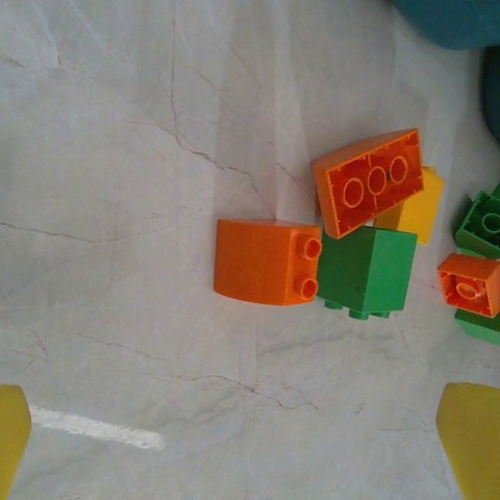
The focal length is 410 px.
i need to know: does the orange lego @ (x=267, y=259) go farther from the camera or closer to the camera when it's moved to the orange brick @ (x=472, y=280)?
Farther
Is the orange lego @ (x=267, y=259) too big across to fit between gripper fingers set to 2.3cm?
Yes
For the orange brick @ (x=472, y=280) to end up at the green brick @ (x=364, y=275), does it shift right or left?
Left
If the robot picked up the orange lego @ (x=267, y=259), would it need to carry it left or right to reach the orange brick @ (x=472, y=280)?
Right
